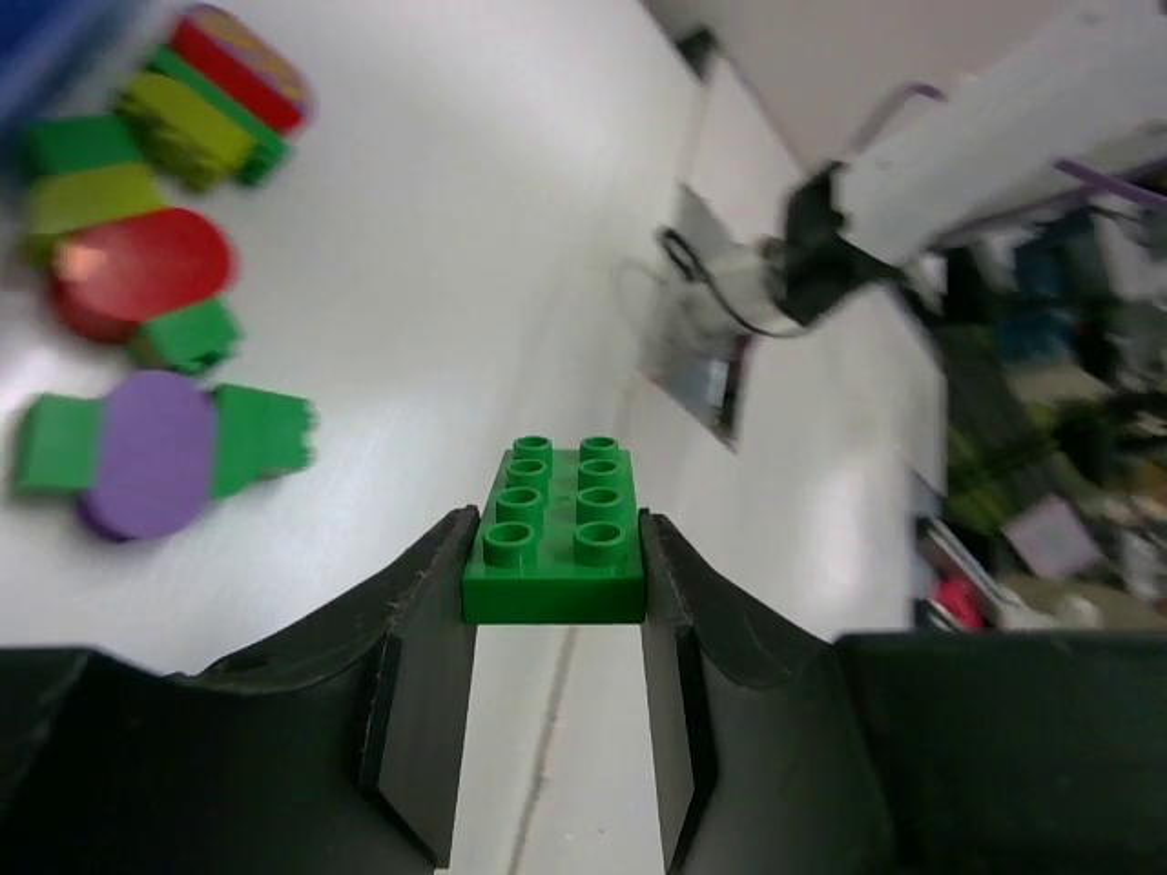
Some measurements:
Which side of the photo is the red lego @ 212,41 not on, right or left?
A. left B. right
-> B.
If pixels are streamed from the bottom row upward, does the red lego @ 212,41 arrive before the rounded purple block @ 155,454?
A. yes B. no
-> B.
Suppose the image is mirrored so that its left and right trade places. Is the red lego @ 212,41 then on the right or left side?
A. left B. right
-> B.
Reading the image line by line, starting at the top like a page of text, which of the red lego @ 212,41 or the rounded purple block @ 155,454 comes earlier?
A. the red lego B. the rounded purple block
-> A.
